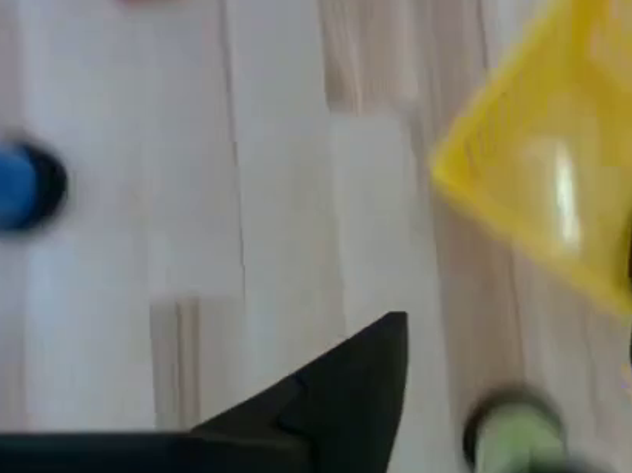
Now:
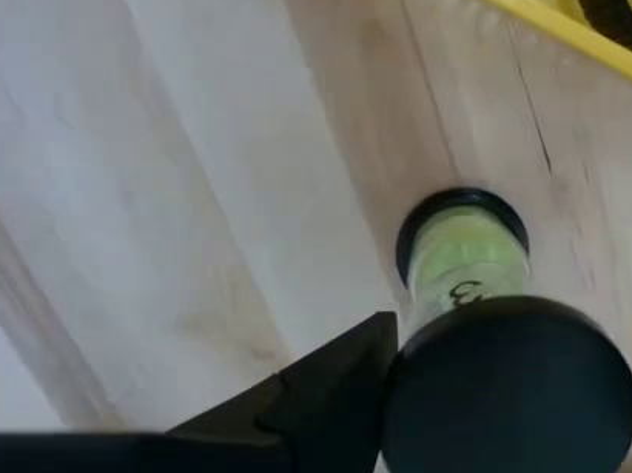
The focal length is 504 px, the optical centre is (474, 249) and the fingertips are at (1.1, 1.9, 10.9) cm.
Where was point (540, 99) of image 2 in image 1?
[596, 347]
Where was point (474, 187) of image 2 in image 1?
[535, 395]
